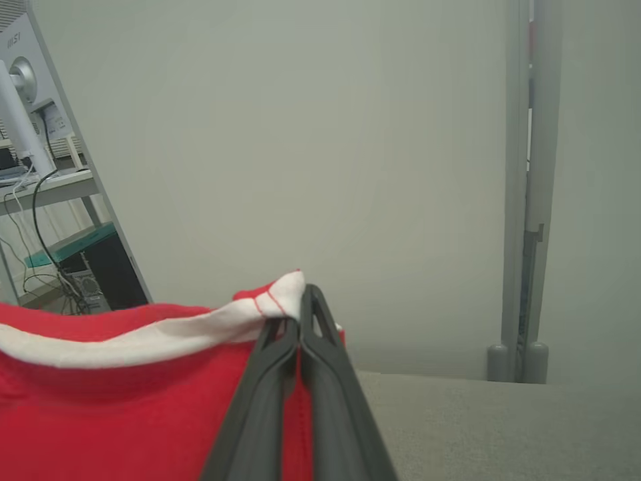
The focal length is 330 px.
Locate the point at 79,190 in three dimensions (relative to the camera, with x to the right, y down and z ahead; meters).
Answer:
(-0.765, -0.159, 0.996)

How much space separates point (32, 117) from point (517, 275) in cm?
140.9

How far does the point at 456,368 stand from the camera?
717mm

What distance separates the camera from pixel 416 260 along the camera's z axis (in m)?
0.66

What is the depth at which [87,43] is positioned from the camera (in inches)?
27.66

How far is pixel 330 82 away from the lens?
0.60 m

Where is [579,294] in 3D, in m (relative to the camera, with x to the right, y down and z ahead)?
(0.453, 0.095, 0.597)

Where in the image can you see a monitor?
[19, 86]

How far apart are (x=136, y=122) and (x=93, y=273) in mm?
970

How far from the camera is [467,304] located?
661 millimetres

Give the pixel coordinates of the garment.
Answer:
[68, 401]

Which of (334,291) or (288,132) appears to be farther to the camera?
(334,291)

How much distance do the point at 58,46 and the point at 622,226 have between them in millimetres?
1166

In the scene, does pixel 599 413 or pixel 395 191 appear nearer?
pixel 599 413

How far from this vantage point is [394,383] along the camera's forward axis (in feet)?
1.56

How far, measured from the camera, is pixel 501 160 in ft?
1.85

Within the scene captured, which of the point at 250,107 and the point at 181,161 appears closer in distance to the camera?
the point at 250,107

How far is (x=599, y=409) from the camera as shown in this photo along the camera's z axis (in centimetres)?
39.3

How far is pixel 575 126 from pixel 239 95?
0.56 m
